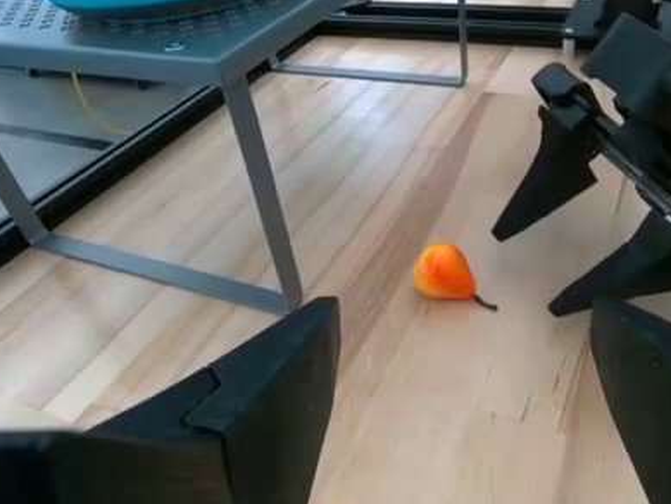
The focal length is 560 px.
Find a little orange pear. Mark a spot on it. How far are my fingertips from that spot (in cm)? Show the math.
Where the fingertips would meet: pixel (470, 327), depth ≈ 11.0 cm
Little orange pear: pixel (442, 273), depth ≈ 30.8 cm
Ahead = object depth − fingertip depth = 30.8 − 11.0 = 19.8 cm
Right of the fingertips ≈ 0.3 cm
Down from the fingertips ≈ 0.5 cm
Straight-line distance = √(ahead² + right² + down²) = √(19.8² + 0.3² + 0.5²) = 19.8 cm
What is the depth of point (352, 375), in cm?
28.7
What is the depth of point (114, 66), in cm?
25.1
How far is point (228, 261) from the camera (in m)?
0.368
